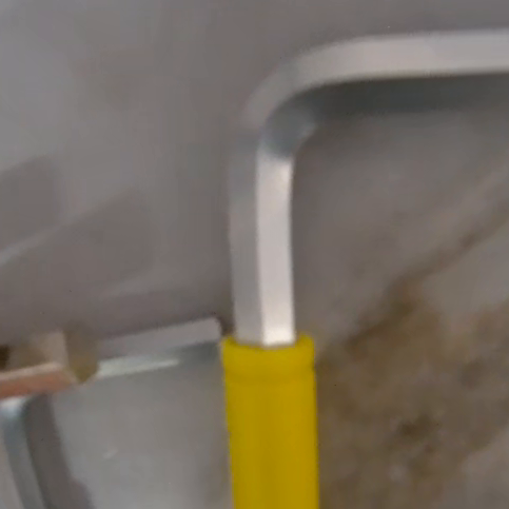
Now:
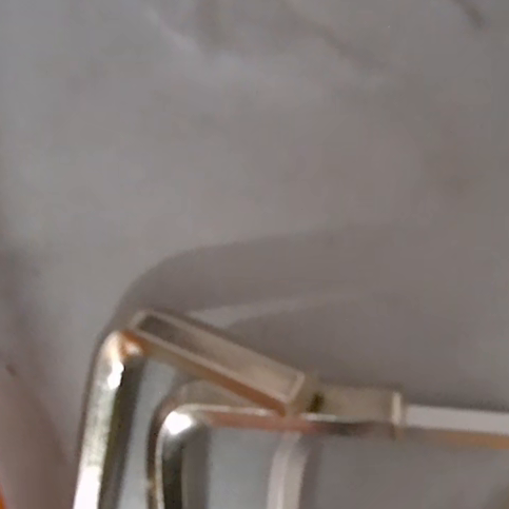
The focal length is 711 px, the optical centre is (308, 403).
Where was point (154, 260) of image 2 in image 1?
out of view
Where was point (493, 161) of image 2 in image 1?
[147, 55]
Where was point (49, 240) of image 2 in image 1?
out of view
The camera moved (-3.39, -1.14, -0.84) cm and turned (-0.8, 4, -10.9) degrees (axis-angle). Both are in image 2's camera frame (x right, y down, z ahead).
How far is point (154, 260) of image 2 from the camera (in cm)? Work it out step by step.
In image 1: out of view, so can't triangulate
Depth by eye ~ 8.3 cm
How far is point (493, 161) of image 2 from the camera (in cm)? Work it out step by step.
In image 1: (147, 55)
Lens distortion: small, but non-square pixels can throw off triangulation
Depth by eye ~ 7.6 cm
